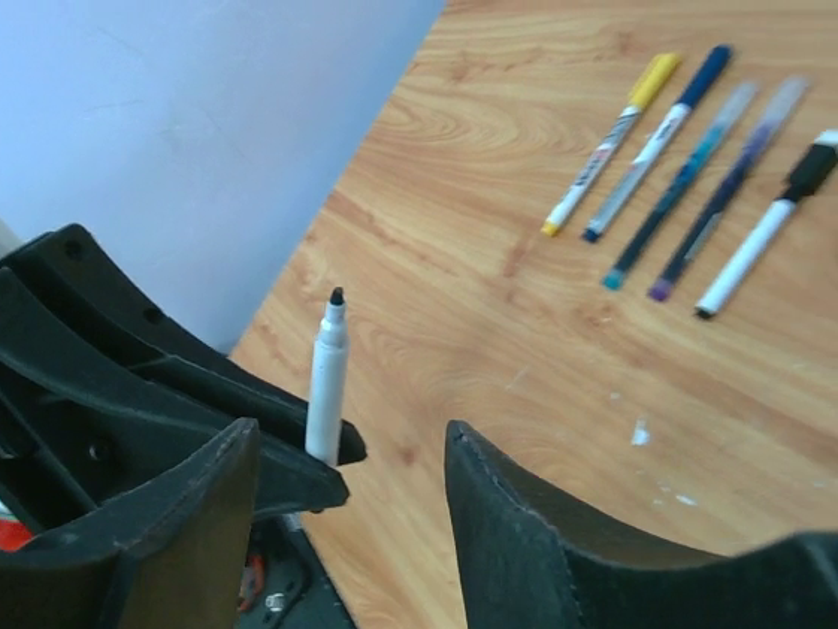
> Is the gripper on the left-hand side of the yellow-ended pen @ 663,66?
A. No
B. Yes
B
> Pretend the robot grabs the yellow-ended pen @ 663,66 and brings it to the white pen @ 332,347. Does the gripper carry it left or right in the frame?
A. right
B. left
B
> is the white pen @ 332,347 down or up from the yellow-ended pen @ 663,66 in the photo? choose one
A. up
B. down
B
